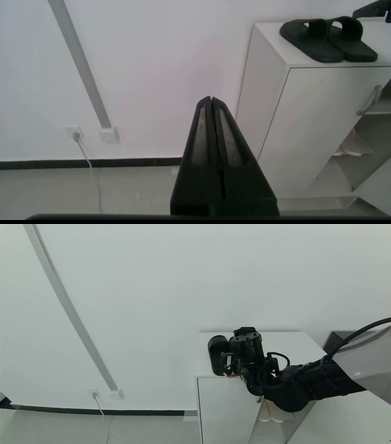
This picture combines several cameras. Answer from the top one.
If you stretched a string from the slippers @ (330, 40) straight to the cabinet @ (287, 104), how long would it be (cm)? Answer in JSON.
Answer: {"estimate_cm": 14.7}
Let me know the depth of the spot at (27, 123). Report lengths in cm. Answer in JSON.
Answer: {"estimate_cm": 67.9}
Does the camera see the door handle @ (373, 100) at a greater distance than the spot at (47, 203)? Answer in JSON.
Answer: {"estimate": false}
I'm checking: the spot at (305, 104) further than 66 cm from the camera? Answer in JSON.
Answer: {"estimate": false}
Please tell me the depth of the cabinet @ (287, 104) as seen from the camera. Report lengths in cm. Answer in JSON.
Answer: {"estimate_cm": 38.6}
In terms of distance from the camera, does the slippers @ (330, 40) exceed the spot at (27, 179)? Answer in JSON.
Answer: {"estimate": false}
